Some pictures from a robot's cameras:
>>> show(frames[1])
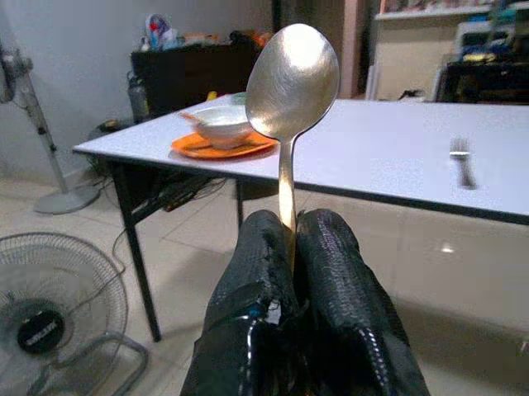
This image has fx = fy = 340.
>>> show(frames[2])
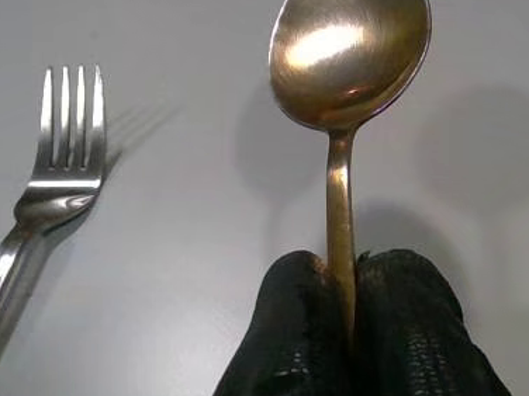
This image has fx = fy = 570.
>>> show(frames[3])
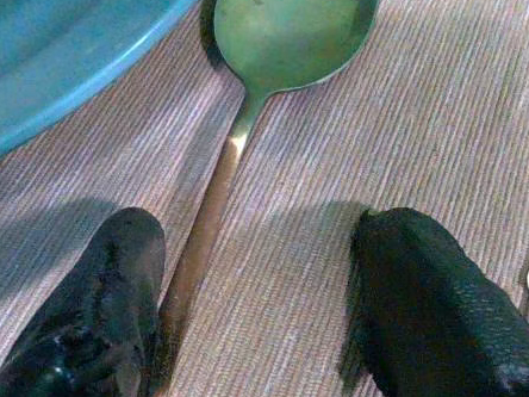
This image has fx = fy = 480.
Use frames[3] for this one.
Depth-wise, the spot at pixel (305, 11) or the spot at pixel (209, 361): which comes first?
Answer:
The closer one is the spot at pixel (209, 361).
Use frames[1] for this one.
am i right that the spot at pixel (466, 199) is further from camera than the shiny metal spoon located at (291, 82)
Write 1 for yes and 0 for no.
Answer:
1
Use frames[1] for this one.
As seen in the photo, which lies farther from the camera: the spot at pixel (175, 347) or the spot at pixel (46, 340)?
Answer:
The spot at pixel (175, 347) is the more distant one.
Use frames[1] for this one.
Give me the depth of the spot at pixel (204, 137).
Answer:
It's about 60.2 cm away.
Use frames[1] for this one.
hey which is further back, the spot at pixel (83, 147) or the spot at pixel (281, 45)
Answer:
Looks like the spot at pixel (83, 147).
